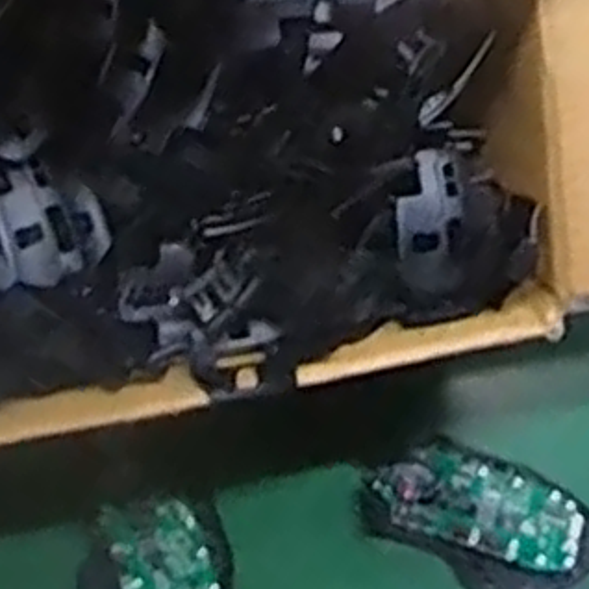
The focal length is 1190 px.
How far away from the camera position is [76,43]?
1.793ft

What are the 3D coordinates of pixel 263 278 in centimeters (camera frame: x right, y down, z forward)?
(-1.5, -0.8, 55.8)

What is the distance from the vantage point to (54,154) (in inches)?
21.32

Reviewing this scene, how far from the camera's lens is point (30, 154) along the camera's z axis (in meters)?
0.530

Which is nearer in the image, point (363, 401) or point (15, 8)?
point (15, 8)

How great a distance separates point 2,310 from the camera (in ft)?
1.749

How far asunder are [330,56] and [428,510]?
232mm

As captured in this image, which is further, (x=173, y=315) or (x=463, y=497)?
(x=463, y=497)

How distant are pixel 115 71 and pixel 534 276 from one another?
0.214m

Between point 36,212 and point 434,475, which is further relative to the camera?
point 434,475

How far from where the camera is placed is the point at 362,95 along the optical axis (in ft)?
1.962

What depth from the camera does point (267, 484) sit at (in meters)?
0.630

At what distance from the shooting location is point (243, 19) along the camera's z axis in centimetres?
55.6

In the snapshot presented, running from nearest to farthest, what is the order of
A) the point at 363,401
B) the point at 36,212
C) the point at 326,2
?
the point at 36,212 → the point at 326,2 → the point at 363,401

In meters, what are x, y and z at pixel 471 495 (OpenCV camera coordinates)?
(0.087, 0.100, 0.625)

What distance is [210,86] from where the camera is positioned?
0.544m

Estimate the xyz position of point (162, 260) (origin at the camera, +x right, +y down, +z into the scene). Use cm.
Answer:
(-6.2, -1.6, 55.8)

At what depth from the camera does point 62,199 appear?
21.13 inches

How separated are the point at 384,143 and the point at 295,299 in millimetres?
84

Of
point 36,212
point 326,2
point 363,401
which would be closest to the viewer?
point 36,212

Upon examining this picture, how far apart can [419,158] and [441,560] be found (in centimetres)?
19.9

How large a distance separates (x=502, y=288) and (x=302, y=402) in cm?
12.7

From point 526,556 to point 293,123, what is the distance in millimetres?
241
